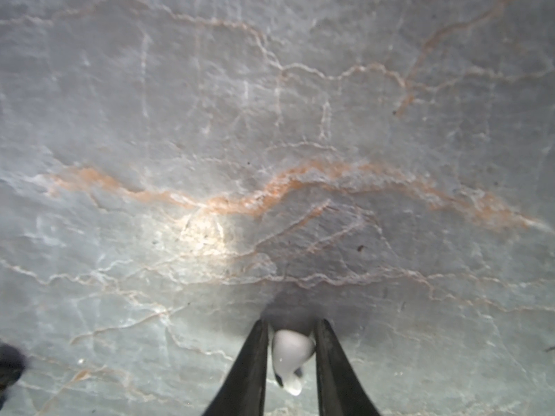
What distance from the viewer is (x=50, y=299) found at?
0.101 m

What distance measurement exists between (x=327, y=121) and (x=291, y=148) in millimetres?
14

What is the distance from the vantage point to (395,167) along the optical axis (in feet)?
0.246

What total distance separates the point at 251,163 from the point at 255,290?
4.7cm

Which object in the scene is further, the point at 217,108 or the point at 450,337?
the point at 450,337

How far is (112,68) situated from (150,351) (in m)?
0.103

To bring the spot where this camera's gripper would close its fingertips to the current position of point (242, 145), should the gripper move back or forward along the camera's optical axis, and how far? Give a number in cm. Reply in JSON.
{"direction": "back", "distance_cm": 1.9}

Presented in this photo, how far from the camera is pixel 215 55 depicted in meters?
0.069

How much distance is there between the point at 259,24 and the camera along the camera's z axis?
0.066 metres

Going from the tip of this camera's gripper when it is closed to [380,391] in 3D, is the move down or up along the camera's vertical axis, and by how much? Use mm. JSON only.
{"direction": "down", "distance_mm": 30}

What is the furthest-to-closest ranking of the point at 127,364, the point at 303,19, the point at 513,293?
the point at 127,364
the point at 513,293
the point at 303,19

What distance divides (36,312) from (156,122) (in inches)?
3.67

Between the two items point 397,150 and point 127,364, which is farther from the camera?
point 127,364

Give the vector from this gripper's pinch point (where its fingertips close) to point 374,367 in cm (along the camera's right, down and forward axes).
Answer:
(3.7, 1.8, 0.5)

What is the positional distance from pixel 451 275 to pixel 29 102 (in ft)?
0.507

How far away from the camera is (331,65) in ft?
0.222

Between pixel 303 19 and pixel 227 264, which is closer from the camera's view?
pixel 303 19

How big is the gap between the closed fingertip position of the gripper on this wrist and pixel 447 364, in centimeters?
7.0

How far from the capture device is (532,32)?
6.1cm

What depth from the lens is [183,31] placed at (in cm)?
6.8

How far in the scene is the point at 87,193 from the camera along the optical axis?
0.086 m

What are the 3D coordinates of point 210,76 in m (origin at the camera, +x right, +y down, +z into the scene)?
(-0.020, -0.038, 0.071)

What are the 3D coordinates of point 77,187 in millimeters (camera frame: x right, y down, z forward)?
(-69, -7, 85)

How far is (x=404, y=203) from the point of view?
0.257 feet

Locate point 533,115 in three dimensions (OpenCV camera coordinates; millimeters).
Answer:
(80, -27, 67)

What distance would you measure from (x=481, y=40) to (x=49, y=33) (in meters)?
0.126

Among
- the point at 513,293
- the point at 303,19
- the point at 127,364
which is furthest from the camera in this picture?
the point at 127,364
